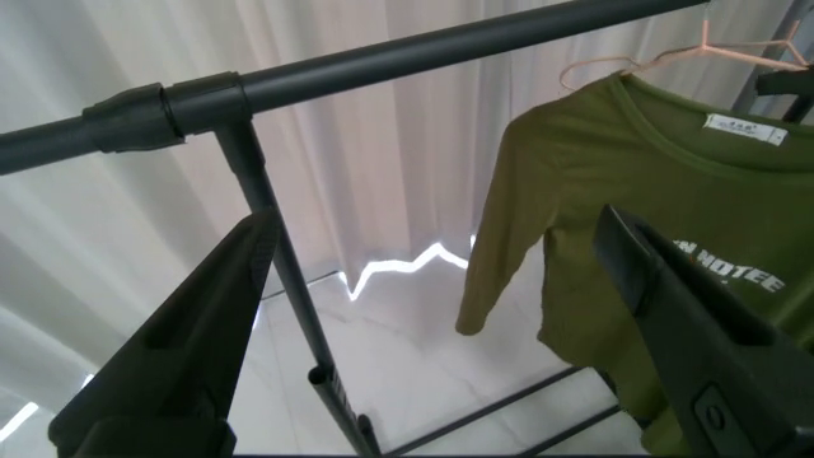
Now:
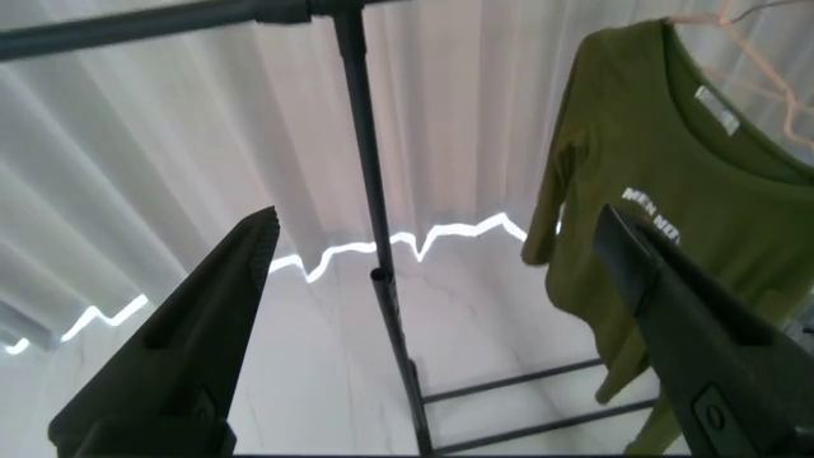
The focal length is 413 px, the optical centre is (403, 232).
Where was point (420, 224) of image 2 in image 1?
[351, 264]
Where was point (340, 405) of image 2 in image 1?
out of view
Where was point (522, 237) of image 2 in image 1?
[462, 265]
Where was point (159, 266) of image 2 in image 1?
[52, 363]
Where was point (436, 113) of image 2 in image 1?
[356, 152]
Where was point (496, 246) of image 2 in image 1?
[436, 277]
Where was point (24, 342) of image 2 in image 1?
out of view
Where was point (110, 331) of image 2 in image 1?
out of view
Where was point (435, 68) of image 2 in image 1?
[348, 107]
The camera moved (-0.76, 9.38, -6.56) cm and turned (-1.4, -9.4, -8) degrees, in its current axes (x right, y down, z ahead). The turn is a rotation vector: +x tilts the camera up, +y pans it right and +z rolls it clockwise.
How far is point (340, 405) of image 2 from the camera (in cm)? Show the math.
Match in image 1: out of view, so can't triangulate
Estimated depth ≈ 119.1 cm
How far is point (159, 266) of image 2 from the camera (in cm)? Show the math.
Match in image 1: (52, 363)
Lens distortion: small
With the camera's turn undone = (52, 363) rotated by (1.4, 9.4, 8) degrees = (145, 298)
Disparity in y = 298 − 266 = 32 px
Pixels from centre = 298 − 232 = 66 px
Depth = (focal length × move down − pixels from centre × move ahead) / disparity = (413 × 9.38 − 66 × (-6.56)) / 32 = (3873.94 − (-432.96)) / 32 = 4306.9 / 32 = 134.6 cm
